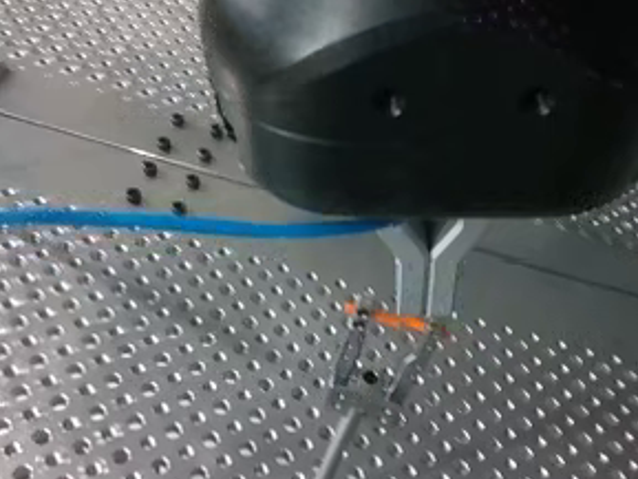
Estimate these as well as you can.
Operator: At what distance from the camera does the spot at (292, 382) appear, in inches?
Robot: 15.6 in
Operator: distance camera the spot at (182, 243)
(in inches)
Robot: 17.8 in
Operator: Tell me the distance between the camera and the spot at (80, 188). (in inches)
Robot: 18.4 in
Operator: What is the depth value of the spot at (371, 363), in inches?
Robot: 16.4 in
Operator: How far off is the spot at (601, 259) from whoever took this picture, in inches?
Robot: 20.7 in
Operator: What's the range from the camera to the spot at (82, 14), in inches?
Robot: 23.6 in
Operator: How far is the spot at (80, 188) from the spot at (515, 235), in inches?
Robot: 12.7 in
